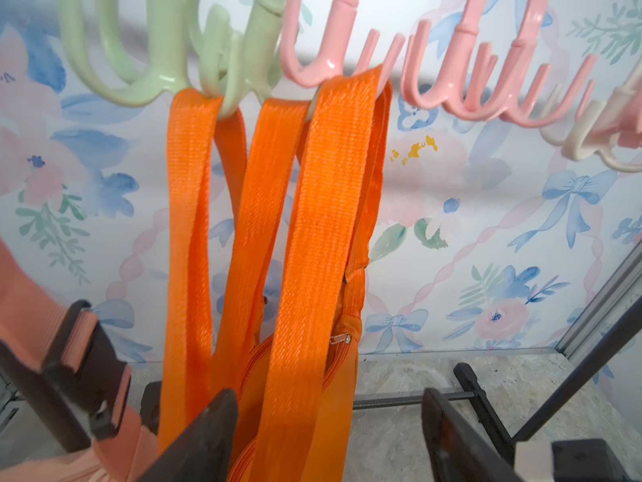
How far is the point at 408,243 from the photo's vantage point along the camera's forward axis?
0.48 metres

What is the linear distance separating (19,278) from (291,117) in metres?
0.15

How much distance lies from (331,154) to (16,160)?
433mm

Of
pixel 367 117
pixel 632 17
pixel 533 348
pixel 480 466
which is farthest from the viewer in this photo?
pixel 533 348

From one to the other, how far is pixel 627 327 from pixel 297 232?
43.9cm

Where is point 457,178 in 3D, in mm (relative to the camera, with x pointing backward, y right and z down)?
(-435, 224, -95)

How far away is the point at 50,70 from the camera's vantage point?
30.1cm

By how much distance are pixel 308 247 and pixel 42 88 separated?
0.39m

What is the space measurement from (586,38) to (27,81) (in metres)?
0.69

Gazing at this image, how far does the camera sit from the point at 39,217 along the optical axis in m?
0.37

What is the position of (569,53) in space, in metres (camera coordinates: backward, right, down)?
(-0.364, 0.344, -0.243)

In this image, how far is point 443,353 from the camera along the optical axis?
611 millimetres

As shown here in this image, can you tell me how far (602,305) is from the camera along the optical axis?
0.61 meters

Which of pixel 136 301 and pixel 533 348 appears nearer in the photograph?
pixel 136 301

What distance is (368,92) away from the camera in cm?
11.0

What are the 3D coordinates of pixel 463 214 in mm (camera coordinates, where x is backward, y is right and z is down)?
(-469, 253, -44)

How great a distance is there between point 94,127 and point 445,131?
0.46 metres

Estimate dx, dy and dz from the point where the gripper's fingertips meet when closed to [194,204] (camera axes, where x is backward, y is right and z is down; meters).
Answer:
(-0.028, -0.060, -0.067)

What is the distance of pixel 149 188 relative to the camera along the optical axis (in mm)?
374

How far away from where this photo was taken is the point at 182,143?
0.407ft

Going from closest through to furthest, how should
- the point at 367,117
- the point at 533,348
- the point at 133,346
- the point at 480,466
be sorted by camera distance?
1. the point at 480,466
2. the point at 367,117
3. the point at 133,346
4. the point at 533,348

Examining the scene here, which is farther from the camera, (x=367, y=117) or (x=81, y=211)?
(x=81, y=211)

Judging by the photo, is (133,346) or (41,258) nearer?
(41,258)

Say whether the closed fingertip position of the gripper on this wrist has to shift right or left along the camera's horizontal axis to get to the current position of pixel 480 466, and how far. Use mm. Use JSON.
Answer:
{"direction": "right", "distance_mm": 33}

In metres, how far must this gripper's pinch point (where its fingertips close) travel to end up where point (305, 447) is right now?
0.04

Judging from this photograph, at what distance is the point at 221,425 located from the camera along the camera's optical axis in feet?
0.26

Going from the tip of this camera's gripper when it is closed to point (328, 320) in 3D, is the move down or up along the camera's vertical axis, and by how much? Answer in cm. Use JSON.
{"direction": "up", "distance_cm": 2.0}
